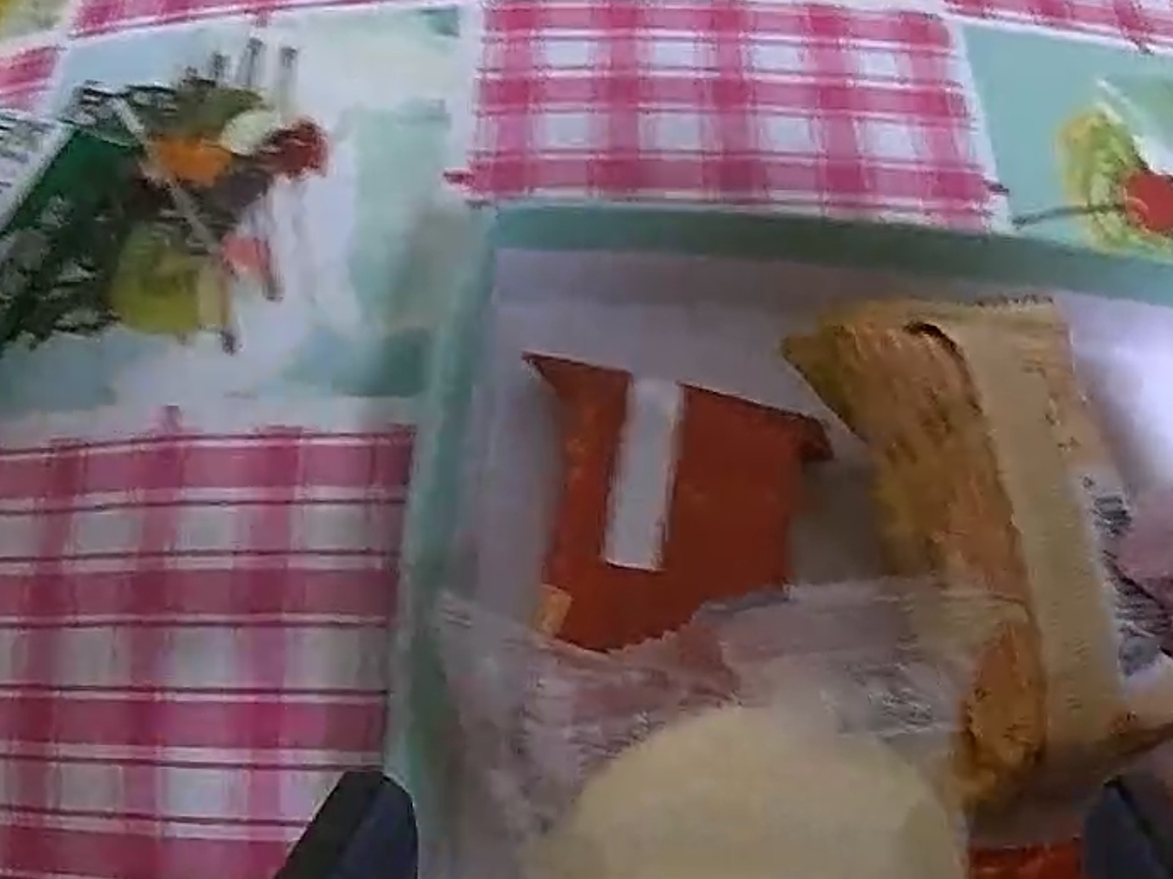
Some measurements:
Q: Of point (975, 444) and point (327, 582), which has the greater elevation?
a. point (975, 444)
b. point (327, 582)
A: a. point (975, 444)
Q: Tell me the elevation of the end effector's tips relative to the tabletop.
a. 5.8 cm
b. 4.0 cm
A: a. 5.8 cm
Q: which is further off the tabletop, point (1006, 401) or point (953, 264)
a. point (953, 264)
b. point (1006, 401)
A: b. point (1006, 401)
